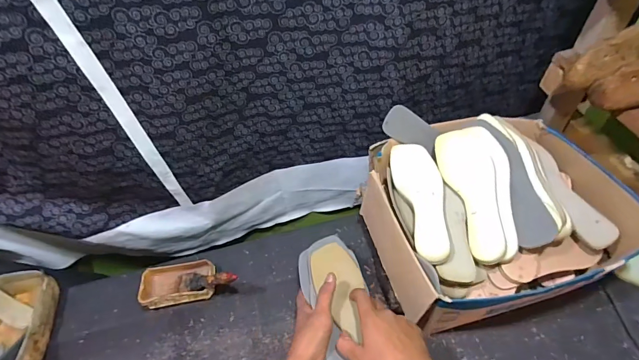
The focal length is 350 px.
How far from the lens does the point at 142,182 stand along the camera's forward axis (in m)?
0.770

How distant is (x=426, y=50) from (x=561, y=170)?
0.339 metres

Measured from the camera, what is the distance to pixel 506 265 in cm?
53.7

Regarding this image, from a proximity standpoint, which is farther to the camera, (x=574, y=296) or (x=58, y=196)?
(x=58, y=196)

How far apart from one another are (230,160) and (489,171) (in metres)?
0.536

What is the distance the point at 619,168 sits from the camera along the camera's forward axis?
30.38 inches

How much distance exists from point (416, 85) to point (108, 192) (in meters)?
0.722

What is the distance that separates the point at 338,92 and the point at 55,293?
671 millimetres

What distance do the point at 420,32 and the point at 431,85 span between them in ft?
0.459

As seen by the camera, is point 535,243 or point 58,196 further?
point 58,196

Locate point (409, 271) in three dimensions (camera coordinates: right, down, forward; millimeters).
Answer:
(133, 135, 517)

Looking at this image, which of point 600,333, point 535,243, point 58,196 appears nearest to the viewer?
point 535,243

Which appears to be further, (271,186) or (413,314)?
(271,186)

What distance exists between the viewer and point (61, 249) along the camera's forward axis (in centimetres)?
93.8

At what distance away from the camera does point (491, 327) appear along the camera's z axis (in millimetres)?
586

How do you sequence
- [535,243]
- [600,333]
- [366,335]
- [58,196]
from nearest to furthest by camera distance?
[366,335] < [535,243] < [600,333] < [58,196]

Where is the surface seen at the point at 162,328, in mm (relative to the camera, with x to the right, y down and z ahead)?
(-298, 280, 664)

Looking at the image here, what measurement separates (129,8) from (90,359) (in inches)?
23.97

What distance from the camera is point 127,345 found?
657mm

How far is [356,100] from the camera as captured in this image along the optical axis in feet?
2.494

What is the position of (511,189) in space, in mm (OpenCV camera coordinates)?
(313, 16, 572)

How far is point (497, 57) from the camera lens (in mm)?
768

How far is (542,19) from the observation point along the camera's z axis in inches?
28.20
